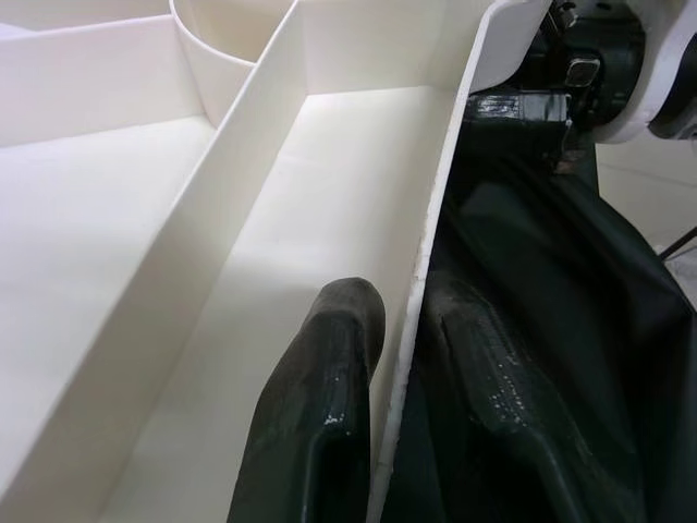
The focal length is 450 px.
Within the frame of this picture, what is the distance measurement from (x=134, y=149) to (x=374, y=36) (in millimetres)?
113

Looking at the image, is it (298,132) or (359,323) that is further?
(298,132)

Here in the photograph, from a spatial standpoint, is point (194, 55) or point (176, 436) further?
point (194, 55)

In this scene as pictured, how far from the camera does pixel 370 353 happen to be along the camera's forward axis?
79 mm

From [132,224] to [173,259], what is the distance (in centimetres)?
6.4

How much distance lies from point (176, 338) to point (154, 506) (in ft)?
0.145

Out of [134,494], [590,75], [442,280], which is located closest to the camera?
[442,280]

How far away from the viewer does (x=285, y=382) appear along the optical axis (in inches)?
2.57

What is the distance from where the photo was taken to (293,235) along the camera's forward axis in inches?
6.26

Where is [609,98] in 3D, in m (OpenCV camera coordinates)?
(0.096, -0.060, 0.165)

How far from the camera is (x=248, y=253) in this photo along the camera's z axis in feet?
0.506

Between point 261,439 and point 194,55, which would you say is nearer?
point 261,439

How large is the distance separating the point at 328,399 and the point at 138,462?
88 mm

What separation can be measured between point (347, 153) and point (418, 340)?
116 mm

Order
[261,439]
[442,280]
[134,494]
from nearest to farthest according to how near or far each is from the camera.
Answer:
[261,439], [442,280], [134,494]

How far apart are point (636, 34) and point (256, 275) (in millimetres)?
156

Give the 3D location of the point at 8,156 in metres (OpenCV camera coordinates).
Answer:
(-0.148, -0.045, 0.190)

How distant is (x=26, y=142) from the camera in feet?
0.634

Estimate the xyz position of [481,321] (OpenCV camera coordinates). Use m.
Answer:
(0.020, 0.010, 0.070)

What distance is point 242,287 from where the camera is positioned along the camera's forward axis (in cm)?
14.6

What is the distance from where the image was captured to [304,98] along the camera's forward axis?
196 mm

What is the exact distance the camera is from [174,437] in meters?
0.122

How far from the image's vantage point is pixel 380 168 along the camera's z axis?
0.573 ft
